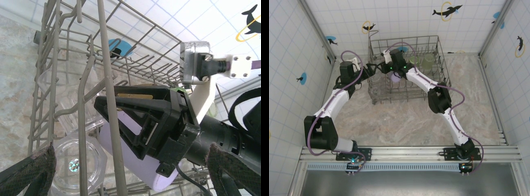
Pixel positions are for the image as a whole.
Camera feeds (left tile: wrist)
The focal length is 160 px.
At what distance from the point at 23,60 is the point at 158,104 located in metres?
0.295

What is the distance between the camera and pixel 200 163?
172 mm

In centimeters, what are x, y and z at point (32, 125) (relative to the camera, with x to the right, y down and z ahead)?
(-15.7, 4.3, 25.6)

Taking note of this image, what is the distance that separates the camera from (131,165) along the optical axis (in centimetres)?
22.6

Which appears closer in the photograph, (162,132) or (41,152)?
(41,152)

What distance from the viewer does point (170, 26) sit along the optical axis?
1.454 feet

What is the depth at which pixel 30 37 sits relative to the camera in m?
0.341

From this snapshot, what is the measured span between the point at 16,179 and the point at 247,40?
26.35 inches

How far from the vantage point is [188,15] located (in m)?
0.420

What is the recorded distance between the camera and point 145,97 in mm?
208

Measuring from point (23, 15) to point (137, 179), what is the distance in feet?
1.511

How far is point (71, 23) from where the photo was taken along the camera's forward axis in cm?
39.7

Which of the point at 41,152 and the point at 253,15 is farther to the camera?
the point at 253,15

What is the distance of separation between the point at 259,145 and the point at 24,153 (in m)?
0.315

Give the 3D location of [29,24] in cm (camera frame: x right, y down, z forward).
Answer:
(-23.5, -17.3, 36.9)

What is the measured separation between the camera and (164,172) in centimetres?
15.5

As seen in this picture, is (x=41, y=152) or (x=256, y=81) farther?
(x=256, y=81)
